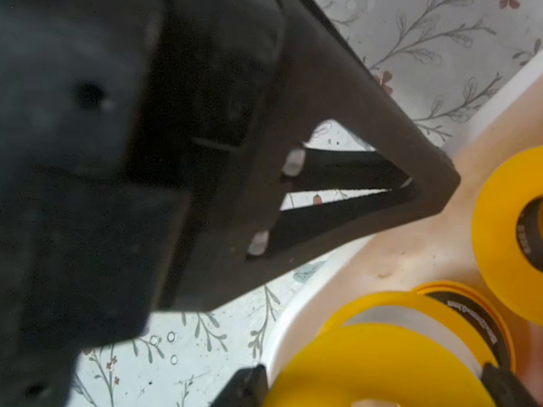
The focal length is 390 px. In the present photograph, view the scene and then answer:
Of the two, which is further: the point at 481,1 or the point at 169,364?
the point at 169,364

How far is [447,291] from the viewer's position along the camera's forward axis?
150mm

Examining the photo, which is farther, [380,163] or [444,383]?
[380,163]

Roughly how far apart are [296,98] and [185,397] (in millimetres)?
220

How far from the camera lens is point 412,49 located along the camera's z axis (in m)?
0.196

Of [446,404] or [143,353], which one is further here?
[143,353]

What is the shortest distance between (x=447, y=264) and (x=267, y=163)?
13.2 centimetres

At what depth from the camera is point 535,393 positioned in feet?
0.489

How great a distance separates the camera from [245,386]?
0.310ft

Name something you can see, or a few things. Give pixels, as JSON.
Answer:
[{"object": "black-faced yellow spool", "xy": [475, 313]}]

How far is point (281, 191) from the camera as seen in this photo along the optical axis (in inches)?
3.23

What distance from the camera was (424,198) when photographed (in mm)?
110

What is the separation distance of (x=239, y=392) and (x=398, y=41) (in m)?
0.179

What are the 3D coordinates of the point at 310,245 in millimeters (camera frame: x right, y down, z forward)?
(10, 10, 99)

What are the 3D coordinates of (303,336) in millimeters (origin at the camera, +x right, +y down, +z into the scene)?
(13, 46, 153)

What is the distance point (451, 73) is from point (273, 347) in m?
0.147

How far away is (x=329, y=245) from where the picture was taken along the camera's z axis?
0.103m

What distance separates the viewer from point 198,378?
0.246 meters
